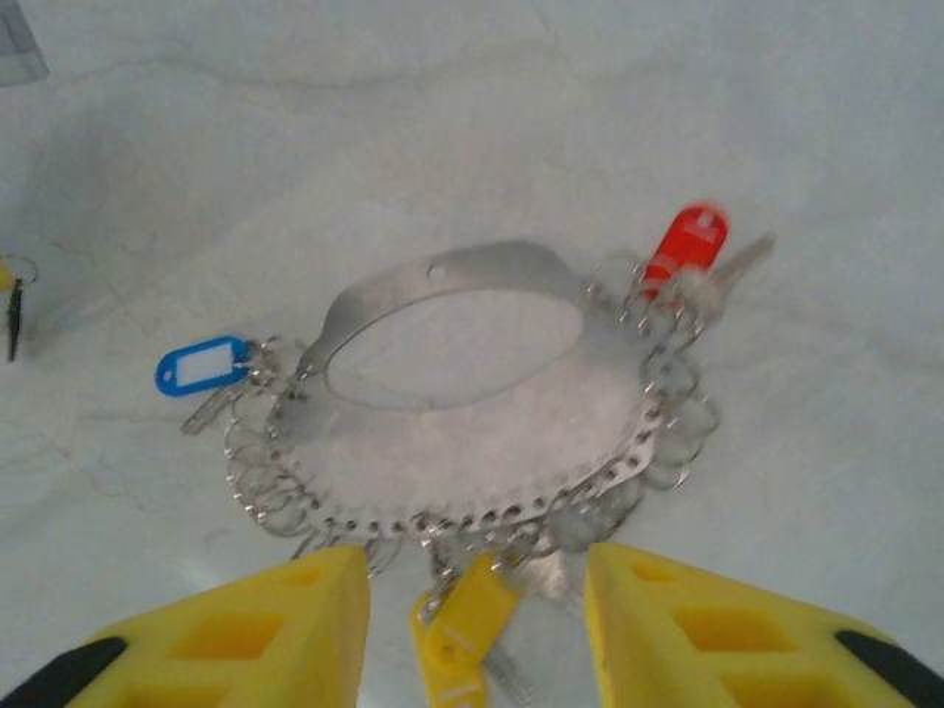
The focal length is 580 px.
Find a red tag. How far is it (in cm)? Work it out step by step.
Pixel: (686, 241)
Opposite edges: (662, 240), (709, 268)
Size in pixels = √((709 − 662)² + (268 − 240)²) = 55 px
Real size ≈ 2.2 cm
Distance = focal length × real size / size in pixels = 580 × 2.2 / 55 = 23.2 cm
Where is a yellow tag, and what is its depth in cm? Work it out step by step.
Pixel: (469, 611)
Opposite edges: (436, 667), (500, 577)
Size in pixels = √((500 − 436)² + (667 − 577)²) = 110 px
Real size ≈ 3.9 cm
Distance = focal length × real size / size in pixels = 580 × 3.9 / 110 = 20.6 cm
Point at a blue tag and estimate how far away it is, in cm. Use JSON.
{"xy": [201, 365], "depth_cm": 26.7}
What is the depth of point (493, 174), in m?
0.27
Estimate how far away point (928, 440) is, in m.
0.21
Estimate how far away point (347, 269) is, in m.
0.27
